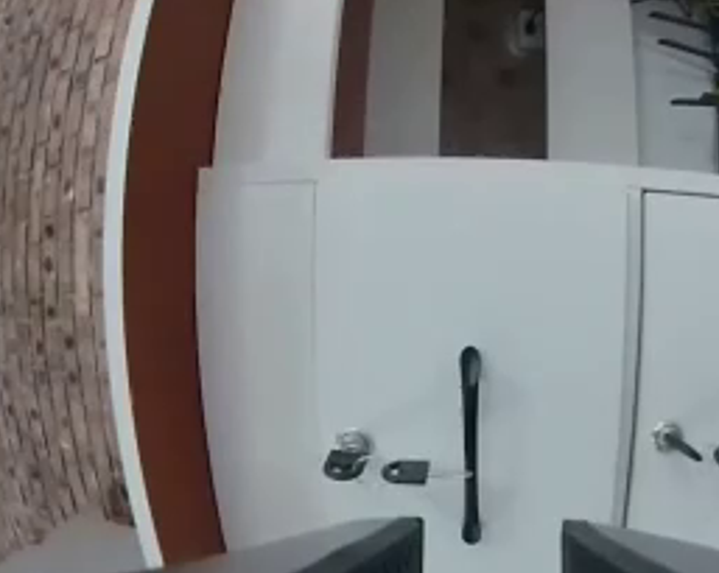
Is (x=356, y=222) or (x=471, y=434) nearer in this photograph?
(x=471, y=434)

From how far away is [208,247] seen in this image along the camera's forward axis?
0.264 meters

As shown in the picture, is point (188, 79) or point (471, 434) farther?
point (188, 79)

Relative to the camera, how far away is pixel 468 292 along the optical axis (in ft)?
0.731

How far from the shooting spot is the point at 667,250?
19.6cm

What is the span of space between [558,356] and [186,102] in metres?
0.259

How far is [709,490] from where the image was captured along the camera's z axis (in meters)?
0.186

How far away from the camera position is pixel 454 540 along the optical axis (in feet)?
0.738

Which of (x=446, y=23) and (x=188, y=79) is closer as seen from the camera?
(x=188, y=79)

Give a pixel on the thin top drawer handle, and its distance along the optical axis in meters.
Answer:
(468, 445), 0.206 meters

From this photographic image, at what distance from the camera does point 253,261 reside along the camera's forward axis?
257 millimetres

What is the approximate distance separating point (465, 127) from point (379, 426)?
2.141ft

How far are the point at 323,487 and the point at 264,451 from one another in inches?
1.65

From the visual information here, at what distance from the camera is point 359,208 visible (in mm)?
240

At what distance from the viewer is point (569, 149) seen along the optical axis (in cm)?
58.5

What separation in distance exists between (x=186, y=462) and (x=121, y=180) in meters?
0.158

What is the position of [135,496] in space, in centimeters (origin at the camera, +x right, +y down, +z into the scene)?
(-12.4, 10.6, 21.2)

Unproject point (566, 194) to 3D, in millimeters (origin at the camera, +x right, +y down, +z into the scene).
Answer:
(110, -53, 211)
